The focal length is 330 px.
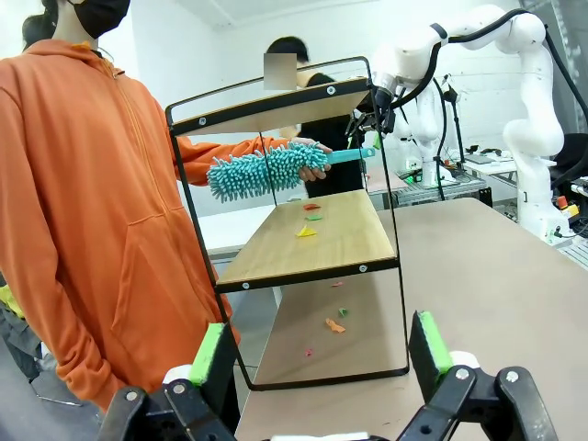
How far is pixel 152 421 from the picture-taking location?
0.086 meters

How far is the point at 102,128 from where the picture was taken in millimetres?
463

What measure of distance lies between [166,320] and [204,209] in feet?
6.574

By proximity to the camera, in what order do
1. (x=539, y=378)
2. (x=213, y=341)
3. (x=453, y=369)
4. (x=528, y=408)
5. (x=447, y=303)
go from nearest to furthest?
(x=528, y=408) → (x=453, y=369) → (x=213, y=341) → (x=539, y=378) → (x=447, y=303)

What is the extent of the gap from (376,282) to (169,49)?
2.514 meters

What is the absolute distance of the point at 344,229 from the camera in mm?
454

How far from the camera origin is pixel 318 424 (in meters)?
0.325

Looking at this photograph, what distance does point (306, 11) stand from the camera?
3187 millimetres

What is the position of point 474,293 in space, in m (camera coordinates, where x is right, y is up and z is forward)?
(0.305, -0.115, 0.498)

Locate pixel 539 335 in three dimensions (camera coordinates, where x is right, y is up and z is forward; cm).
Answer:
(33.5, -15.0, 34.8)

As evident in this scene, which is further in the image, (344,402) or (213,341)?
(344,402)

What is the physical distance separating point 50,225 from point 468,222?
938mm

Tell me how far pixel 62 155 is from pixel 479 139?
13.056ft

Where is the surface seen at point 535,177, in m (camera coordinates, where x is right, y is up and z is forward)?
(0.722, 0.144, 0.807)

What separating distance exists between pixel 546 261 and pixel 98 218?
0.808m

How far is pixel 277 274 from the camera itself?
0.350 metres

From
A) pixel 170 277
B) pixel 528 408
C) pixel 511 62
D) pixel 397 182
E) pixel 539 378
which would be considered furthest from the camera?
pixel 511 62

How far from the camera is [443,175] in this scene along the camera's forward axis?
1989 mm

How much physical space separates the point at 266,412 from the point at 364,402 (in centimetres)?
11.7

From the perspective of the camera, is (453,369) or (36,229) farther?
(36,229)

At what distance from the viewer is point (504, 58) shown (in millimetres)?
3063

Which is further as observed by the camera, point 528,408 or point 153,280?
point 153,280

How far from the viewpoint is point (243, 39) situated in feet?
10.911
